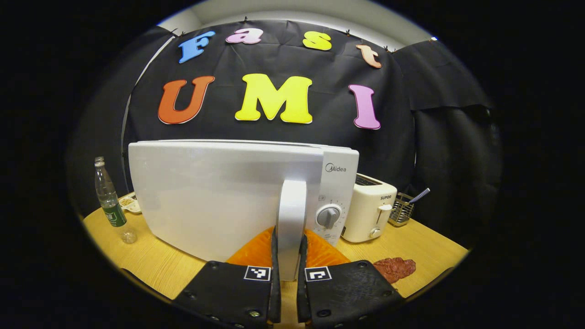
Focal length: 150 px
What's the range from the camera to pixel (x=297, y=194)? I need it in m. 0.109 m
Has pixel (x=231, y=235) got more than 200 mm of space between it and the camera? no
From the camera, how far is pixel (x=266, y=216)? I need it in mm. 130 mm
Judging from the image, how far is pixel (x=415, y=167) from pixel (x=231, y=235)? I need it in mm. 966 mm
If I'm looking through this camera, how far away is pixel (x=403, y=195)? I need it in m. 0.374 m
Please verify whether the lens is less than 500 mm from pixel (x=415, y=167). no
